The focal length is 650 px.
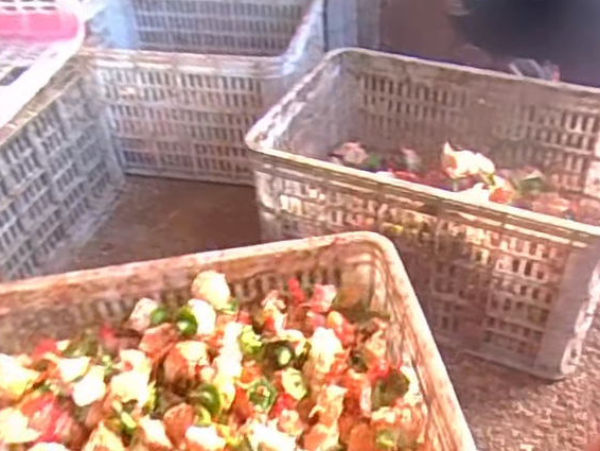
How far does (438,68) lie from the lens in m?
1.083

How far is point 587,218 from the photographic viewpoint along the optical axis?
96.0 centimetres

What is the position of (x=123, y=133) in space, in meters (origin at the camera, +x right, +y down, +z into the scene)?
(-0.351, -0.183, 1.292)

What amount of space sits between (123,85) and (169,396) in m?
0.723

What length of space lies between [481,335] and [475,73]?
42.2 cm

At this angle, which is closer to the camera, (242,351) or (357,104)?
(242,351)

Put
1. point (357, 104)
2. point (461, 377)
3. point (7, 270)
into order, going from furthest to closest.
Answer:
point (357, 104), point (7, 270), point (461, 377)

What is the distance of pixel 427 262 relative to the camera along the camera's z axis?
910mm

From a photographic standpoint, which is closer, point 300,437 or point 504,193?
point 300,437

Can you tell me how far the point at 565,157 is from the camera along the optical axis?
107.8 cm

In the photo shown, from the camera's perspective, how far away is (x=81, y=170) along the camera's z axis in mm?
1172

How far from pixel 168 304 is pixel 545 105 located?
26.64 inches

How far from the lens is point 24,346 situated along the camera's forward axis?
782mm

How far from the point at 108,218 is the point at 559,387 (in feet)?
2.766

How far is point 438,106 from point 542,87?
0.176 m

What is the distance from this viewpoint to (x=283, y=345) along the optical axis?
66.6 centimetres

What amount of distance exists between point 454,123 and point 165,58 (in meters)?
0.523

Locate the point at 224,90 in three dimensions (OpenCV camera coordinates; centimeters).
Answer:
(-13.7, -24.4, 117.9)

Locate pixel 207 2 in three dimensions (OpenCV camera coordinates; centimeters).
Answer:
(-20.1, -48.2, 140.5)

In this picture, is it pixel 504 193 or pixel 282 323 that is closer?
pixel 282 323

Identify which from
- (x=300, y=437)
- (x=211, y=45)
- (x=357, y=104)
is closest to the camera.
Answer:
(x=300, y=437)

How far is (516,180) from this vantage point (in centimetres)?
102.0

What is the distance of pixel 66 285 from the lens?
28.89 inches
